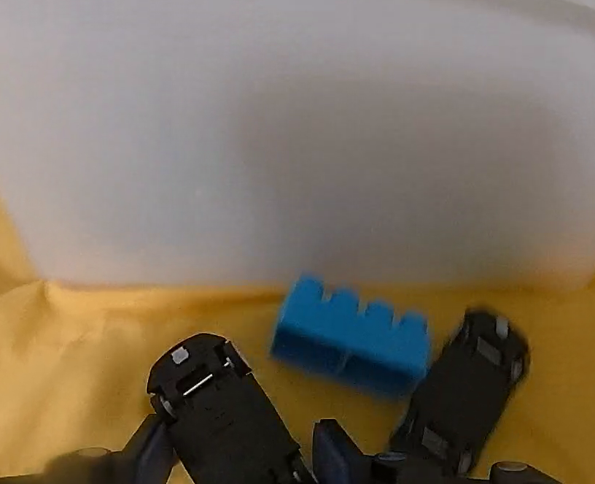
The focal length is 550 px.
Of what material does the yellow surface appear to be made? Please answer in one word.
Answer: Fabric
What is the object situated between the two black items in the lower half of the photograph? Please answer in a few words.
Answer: A blue toy brick
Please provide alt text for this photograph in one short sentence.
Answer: A blue toy brick and two overturned black toy cars lie on yellow cloth before a white surface.
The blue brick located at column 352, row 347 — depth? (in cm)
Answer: approx. 16.7cm
